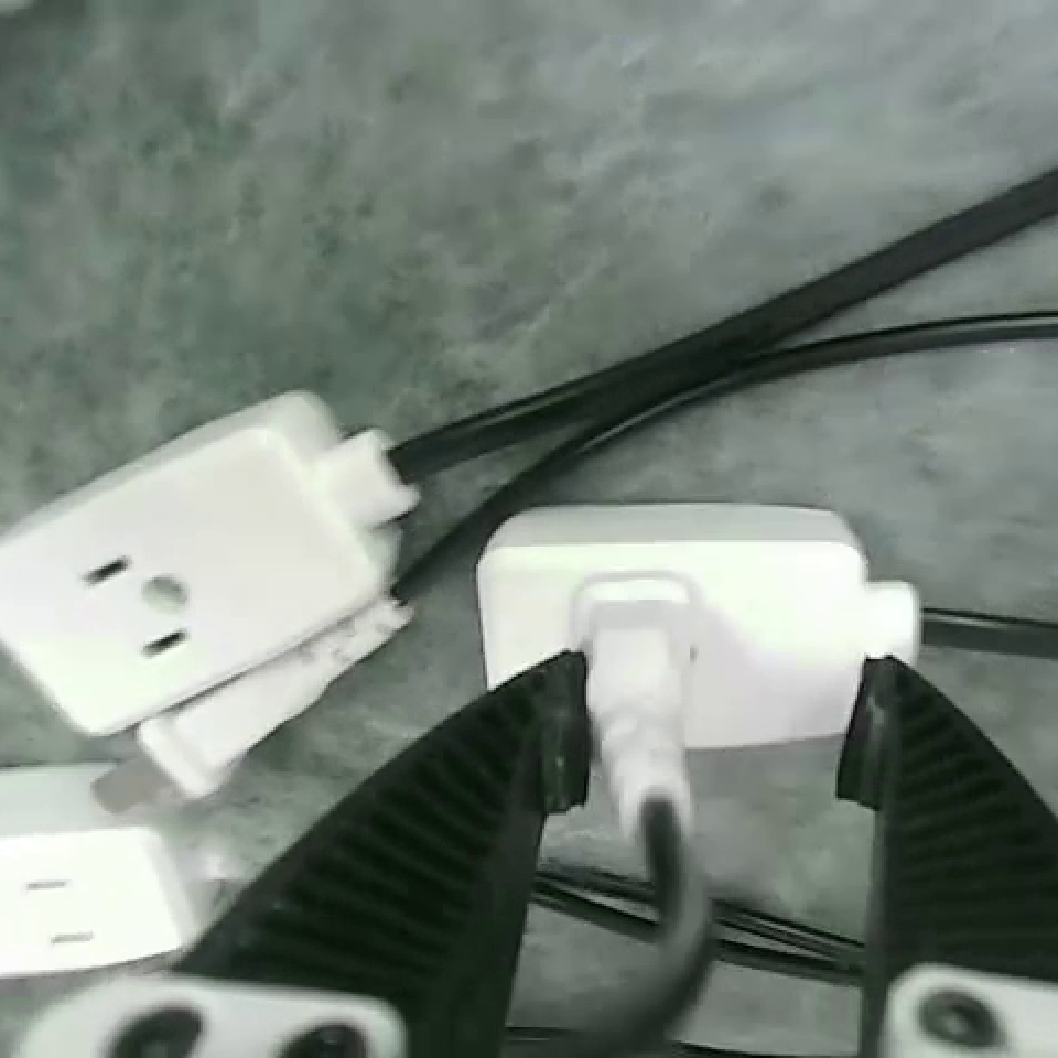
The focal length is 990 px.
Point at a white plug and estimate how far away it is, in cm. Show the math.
Position in the image: (181, 571)
Edge pixels: (11, 655), (392, 465)
Span in pixels = √((392 - 11)² + (655 - 465)²) = 426 px
Actual span ≈ 5.6 cm
Distance from the camera = focal length × actual span / span in pixels = 990 × 5.6 / 426 = 13.0 cm
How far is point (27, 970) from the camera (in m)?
0.160
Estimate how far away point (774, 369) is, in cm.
12.6
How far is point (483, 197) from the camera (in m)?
0.120
